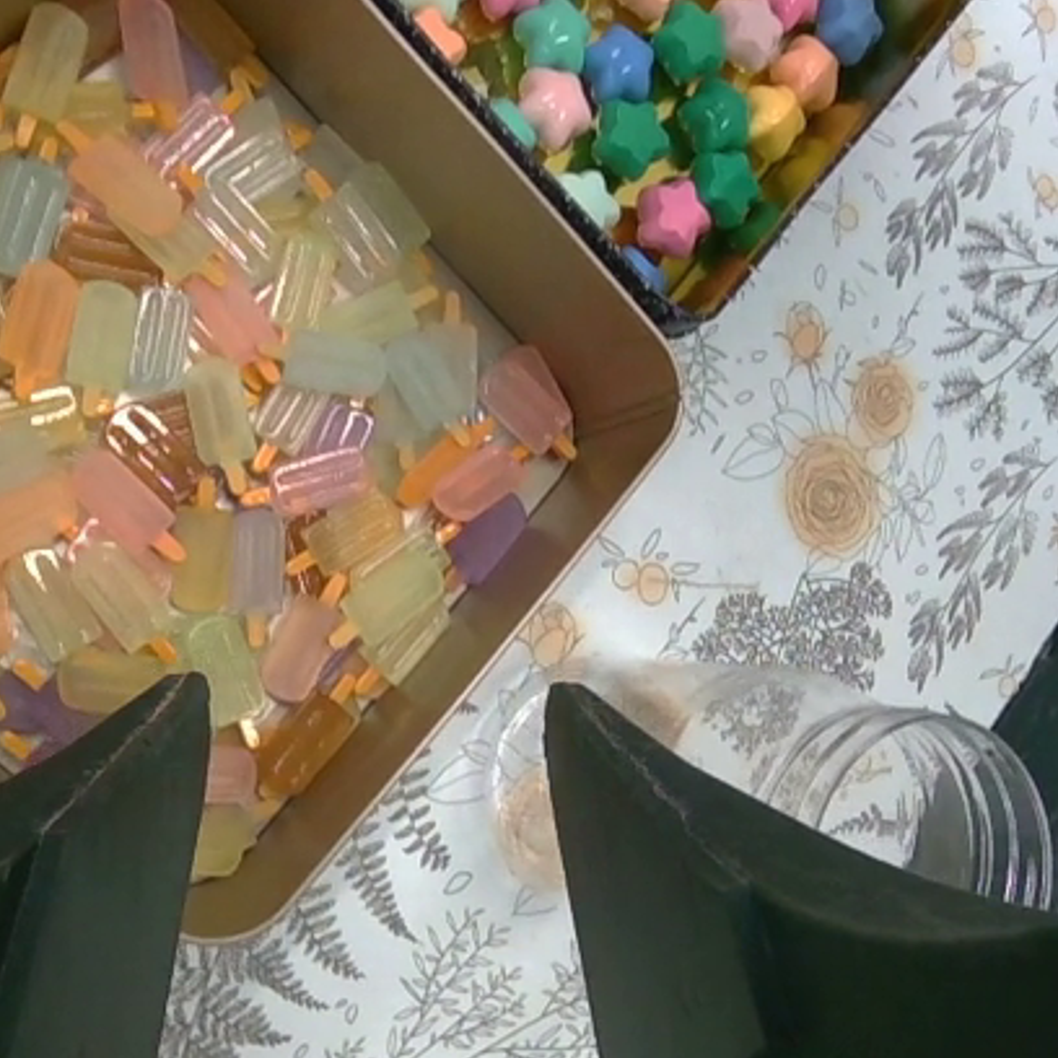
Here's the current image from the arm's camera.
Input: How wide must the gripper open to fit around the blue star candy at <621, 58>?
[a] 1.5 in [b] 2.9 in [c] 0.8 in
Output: [c] 0.8 in
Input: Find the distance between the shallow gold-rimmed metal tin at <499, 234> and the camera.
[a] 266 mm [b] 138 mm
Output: [a] 266 mm
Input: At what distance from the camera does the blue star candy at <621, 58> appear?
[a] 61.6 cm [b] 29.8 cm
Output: [b] 29.8 cm
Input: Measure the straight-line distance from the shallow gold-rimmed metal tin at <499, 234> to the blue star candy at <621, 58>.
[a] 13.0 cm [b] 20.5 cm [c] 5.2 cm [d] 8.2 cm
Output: [d] 8.2 cm
